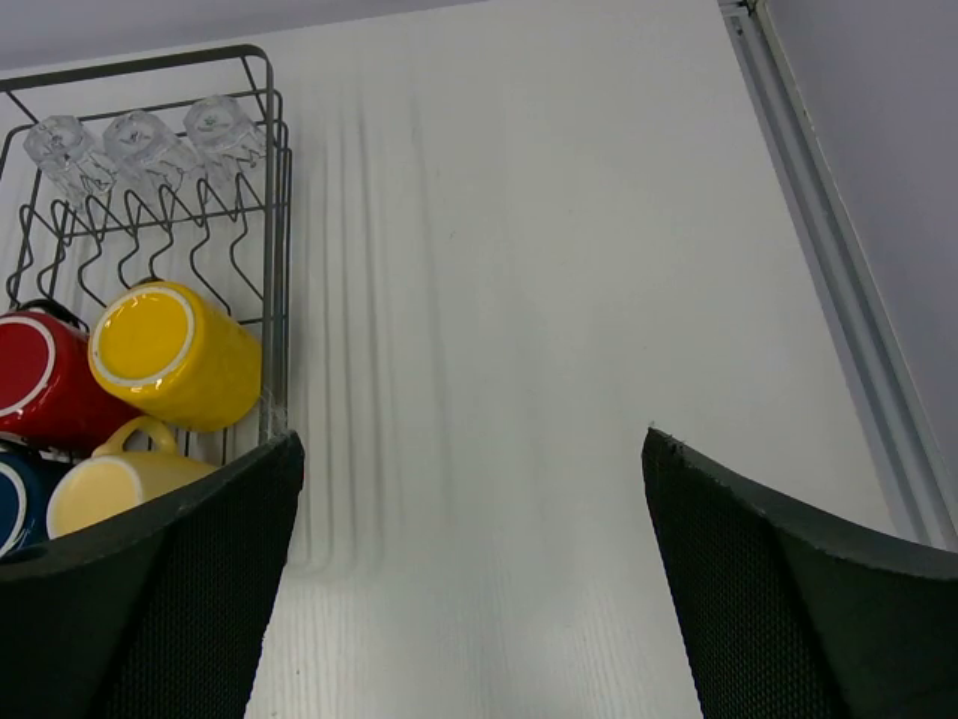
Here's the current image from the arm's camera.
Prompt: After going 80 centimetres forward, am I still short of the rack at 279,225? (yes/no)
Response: No.

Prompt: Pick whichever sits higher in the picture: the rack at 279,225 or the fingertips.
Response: The rack at 279,225.

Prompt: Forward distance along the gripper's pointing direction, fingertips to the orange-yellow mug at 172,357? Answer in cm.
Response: 15.8 centimetres.

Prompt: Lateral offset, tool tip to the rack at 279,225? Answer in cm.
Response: 16.5 centimetres left.

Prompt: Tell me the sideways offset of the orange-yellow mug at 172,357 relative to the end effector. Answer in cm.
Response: 18.7 centimetres left.

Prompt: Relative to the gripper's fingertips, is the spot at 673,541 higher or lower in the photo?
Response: Lower.

